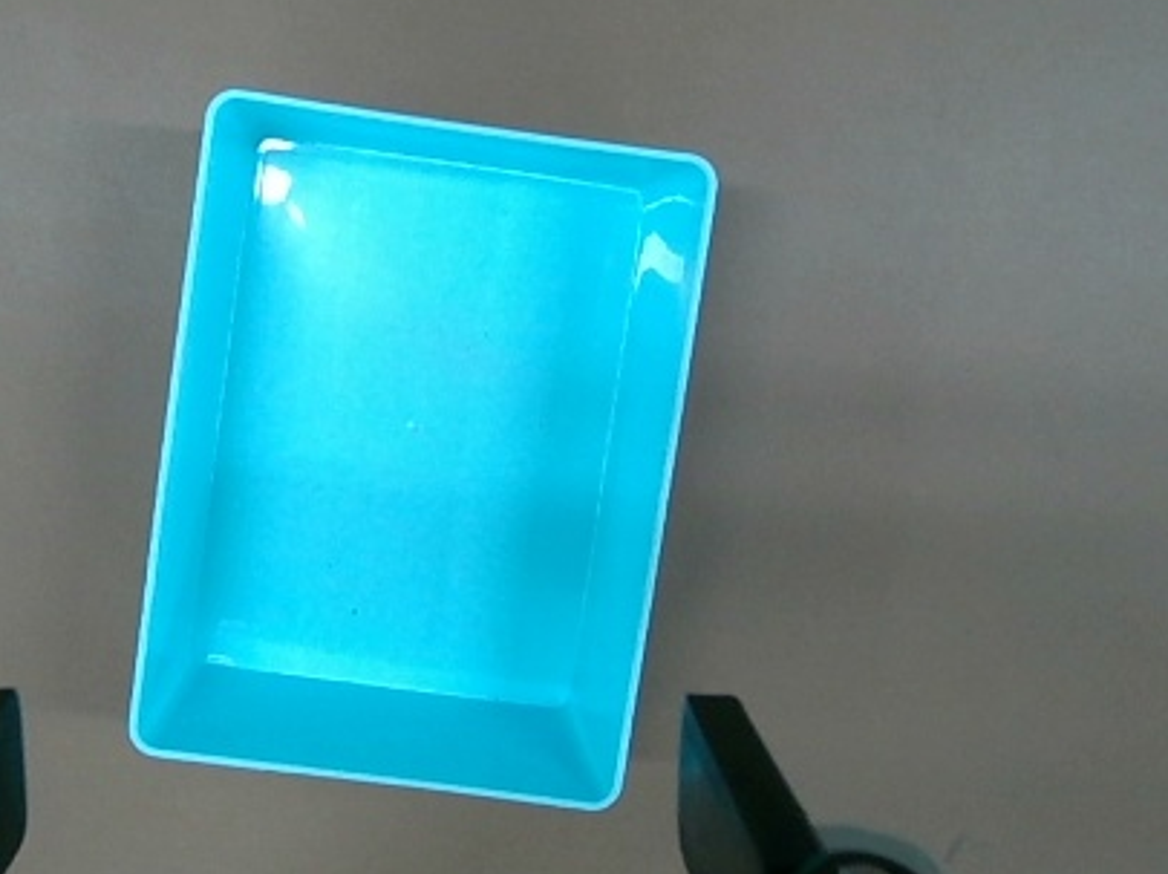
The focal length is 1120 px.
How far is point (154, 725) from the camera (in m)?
0.554
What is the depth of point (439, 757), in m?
0.570
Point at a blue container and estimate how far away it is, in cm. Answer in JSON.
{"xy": [434, 344], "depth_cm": 63.0}
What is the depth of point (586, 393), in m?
0.635
